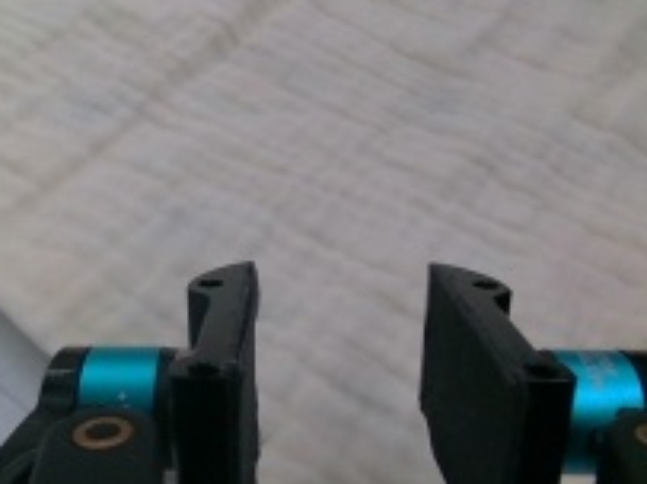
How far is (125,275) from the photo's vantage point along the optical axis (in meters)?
0.151

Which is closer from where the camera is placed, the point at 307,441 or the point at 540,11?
the point at 307,441

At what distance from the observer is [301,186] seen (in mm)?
177

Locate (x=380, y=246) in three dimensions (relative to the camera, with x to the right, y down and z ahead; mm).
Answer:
(13, 1, 168)

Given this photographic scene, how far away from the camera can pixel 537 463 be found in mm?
71

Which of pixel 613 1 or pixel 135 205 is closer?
pixel 135 205

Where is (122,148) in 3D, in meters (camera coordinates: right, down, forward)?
(-0.052, -0.024, 0.176)

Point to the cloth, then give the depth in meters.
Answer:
(364,100), 0.203 meters

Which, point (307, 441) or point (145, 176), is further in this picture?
point (145, 176)

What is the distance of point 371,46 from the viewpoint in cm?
22.0

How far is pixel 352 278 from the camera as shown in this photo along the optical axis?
0.526 feet

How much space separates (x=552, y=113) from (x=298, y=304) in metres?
0.107

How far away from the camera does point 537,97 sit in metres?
0.216

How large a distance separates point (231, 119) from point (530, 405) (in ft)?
0.452

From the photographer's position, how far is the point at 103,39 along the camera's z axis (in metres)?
0.204

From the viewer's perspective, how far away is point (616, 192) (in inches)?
7.63

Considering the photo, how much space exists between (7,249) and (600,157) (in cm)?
15.9
